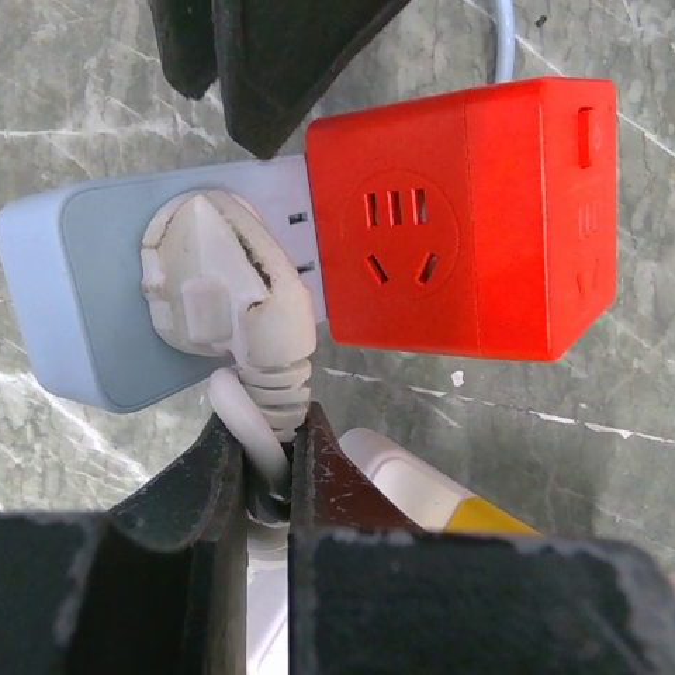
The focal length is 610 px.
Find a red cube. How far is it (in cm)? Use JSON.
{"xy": [464, 218], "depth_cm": 12.6}
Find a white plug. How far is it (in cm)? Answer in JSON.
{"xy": [218, 274], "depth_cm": 11.3}
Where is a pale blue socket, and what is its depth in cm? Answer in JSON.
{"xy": [85, 303], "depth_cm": 11.0}
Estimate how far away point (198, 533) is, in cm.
7.1
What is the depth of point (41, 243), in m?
0.11
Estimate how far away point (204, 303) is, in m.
0.11
